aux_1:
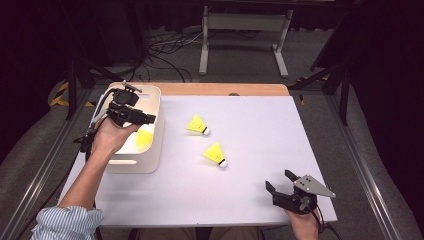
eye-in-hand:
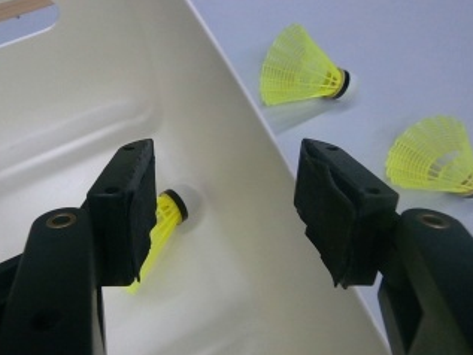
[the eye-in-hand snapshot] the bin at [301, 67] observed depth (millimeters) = 255
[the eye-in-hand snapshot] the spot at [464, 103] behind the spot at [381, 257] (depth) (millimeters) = 249
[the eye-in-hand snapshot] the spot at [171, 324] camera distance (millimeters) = 226
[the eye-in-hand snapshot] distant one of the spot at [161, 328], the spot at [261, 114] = spot at [261, 114]
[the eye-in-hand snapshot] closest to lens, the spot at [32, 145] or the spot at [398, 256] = spot at [398, 256]
